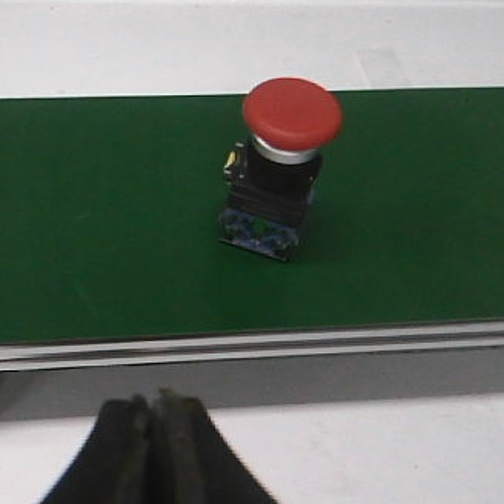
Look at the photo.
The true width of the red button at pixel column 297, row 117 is 4 centimeters.
